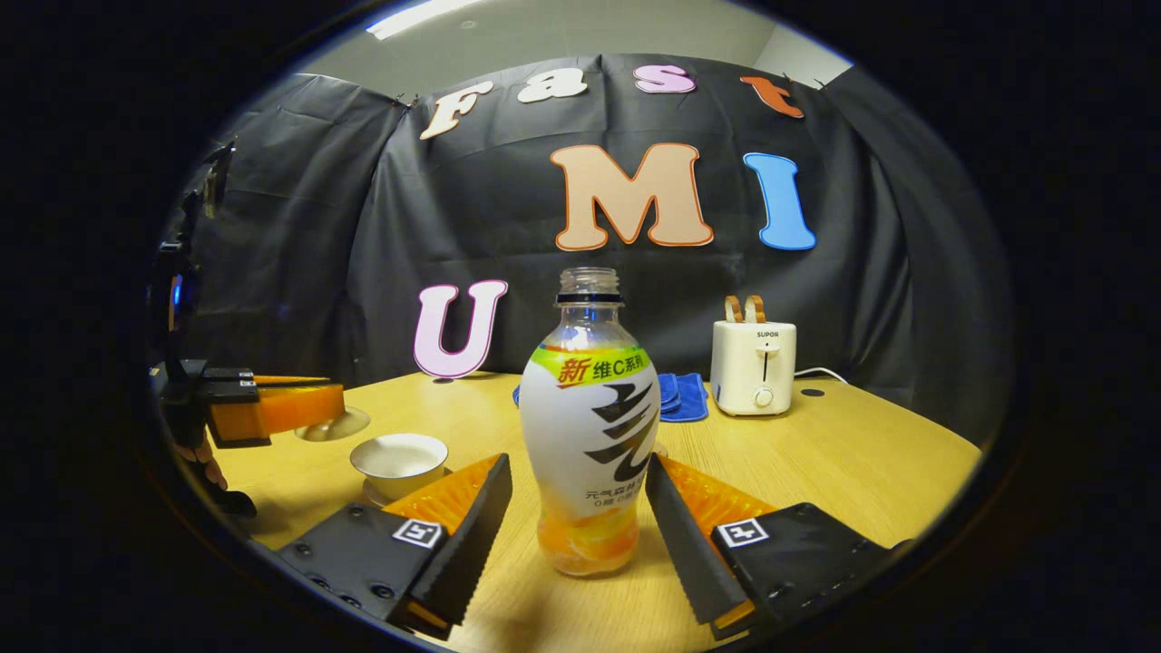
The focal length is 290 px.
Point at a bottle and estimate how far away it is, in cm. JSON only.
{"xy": [590, 391], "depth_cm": 10.6}
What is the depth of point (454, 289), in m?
0.708
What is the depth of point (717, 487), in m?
0.100
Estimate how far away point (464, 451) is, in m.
0.307
